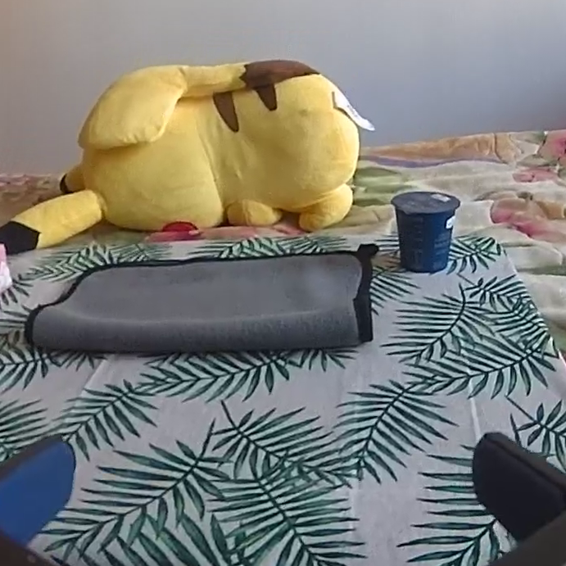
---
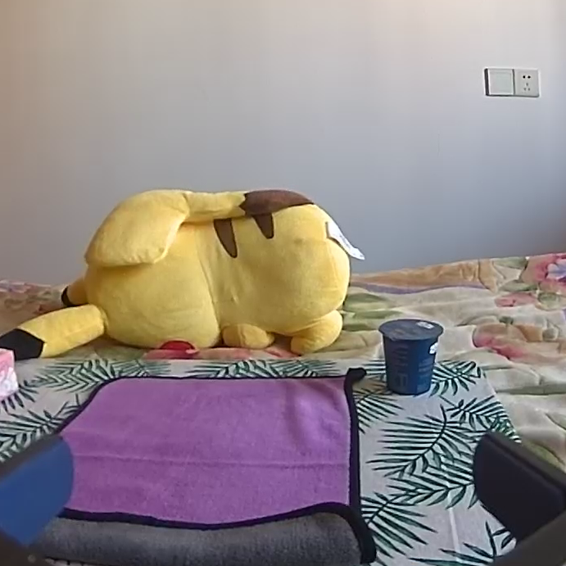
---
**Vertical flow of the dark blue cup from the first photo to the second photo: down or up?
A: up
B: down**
B

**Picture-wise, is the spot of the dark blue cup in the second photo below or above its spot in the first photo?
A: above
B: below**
B

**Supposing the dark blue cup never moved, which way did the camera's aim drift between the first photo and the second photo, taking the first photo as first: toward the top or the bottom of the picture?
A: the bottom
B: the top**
B

